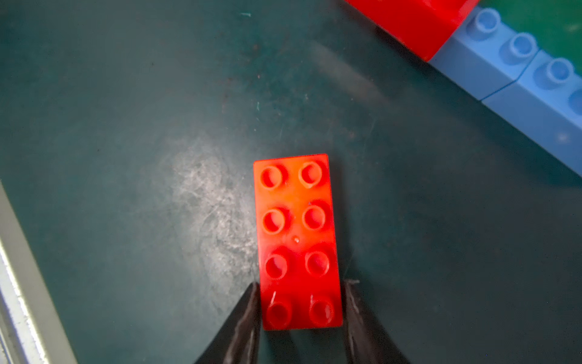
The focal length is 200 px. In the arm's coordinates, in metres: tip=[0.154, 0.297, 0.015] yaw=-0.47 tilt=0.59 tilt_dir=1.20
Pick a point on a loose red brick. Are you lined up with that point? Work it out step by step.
Loose red brick: at (297, 242)
Going straight down, the gripper lands at: (294, 296)
Gap right in the image ≈ 0.002 m
Gap up in the image ≈ 0.025 m
Image right, in the arm's axes = (cos(yaw), sin(yaw)) = (cos(-0.47), sin(-0.47)) = (0.892, -0.453)
Image up, in the arm's axes = (-sin(yaw), cos(yaw)) = (0.453, 0.892)
Move = gap right · image right + gap up · image up = 0.002 · (0.892, -0.453) + 0.025 · (0.453, 0.892) = (0.013, 0.021) m
Goal = tip + move = (0.154, 0.297) + (0.013, 0.021) = (0.167, 0.318) m
Distance to move = √(0.013² + 0.021²) = 0.025 m
Lined up (within 0.02 m)? 0.025 ≥ 0.02, so no
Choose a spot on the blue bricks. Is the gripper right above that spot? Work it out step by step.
Blue bricks: at (522, 81)
Going straight down, the gripper lands at: (294, 296)
Gap right in the image ≈ 0.094 m
Gap up in the image ≈ 0.088 m
Image right, in the arm's axes = (cos(yaw), sin(yaw)) = (cos(-0.47), sin(-0.47)) = (0.892, -0.453)
Image up, in the arm's axes = (-sin(yaw), cos(yaw)) = (0.453, 0.892)
Move = gap right · image right + gap up · image up = 0.094 · (0.892, -0.453) + 0.088 · (0.453, 0.892) = (0.124, 0.036) m
Goal = tip + move = (0.154, 0.297) + (0.124, 0.036) = (0.278, 0.333) m
Distance to move = √(0.124² + 0.036²) = 0.129 m
Lined up (within 0.02 m)? 0.129 ≥ 0.02, so no
